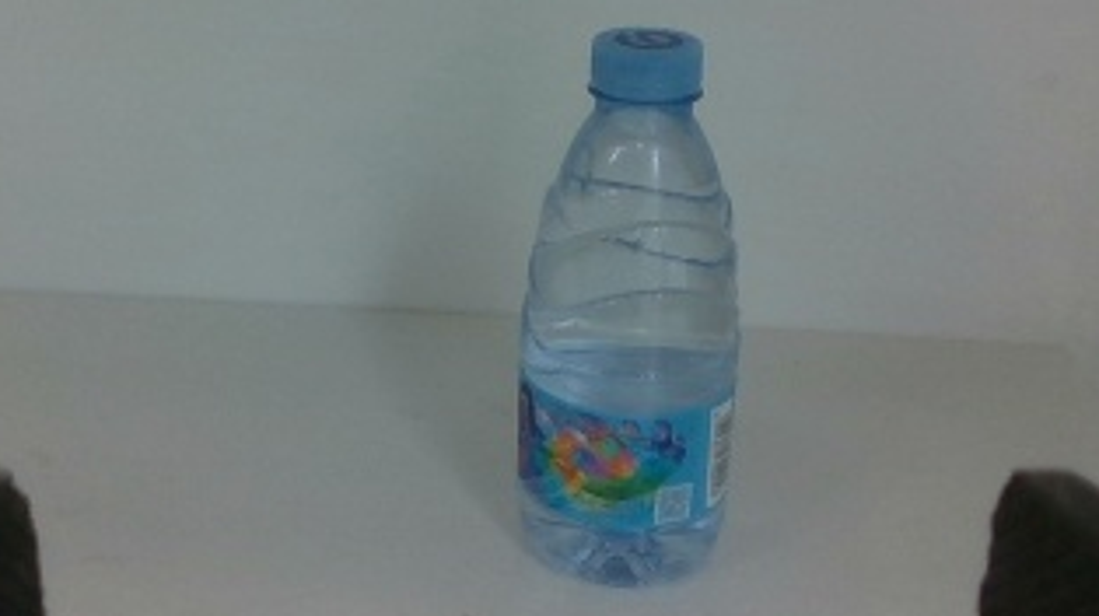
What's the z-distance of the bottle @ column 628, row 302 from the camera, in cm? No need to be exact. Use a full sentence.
The range from the camera to the bottle @ column 628, row 302 is 46 cm.

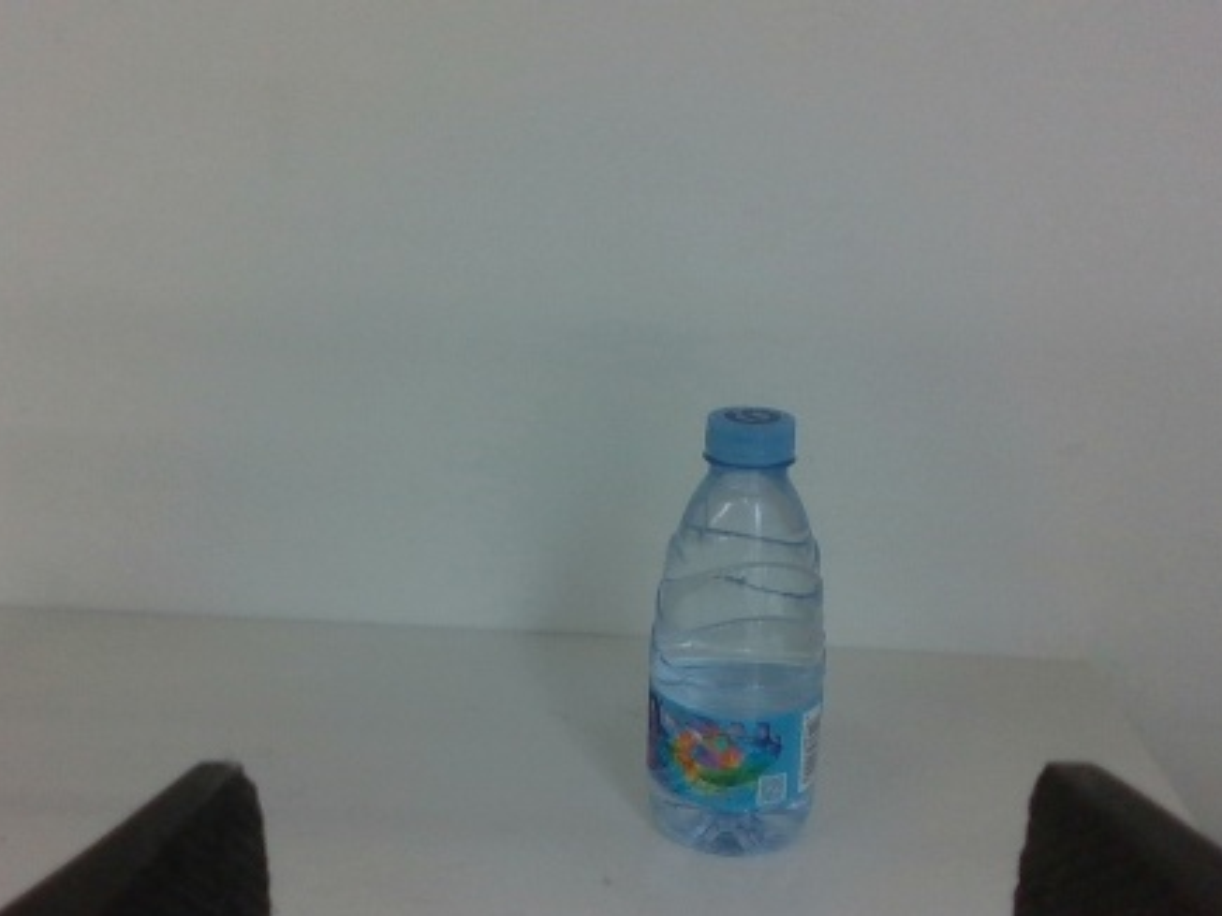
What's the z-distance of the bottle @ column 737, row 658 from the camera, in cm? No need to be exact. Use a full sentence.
The range from the camera to the bottle @ column 737, row 658 is 46 cm.

